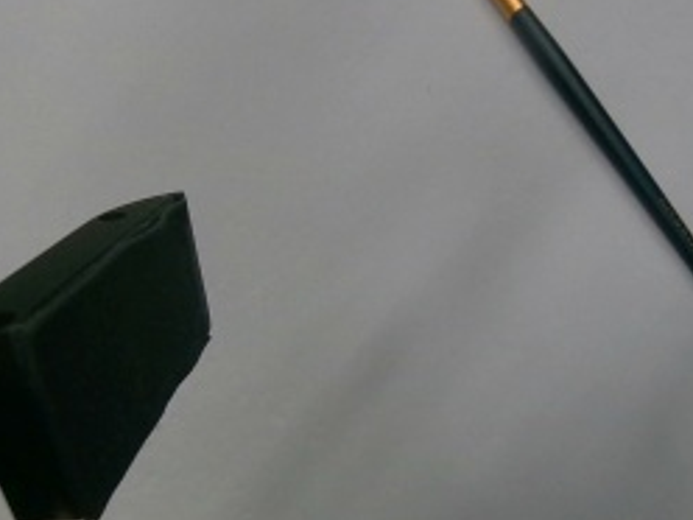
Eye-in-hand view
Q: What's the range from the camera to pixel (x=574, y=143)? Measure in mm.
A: Depth: 176 mm.
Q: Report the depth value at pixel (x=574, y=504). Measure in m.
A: About 0.157 m.
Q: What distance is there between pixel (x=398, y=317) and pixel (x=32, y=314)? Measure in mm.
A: roughly 118 mm
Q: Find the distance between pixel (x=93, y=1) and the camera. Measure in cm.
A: Around 20.8 cm.
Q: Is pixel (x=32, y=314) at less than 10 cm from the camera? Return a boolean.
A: True
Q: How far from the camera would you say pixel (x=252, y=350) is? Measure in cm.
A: It's 17.9 cm away.
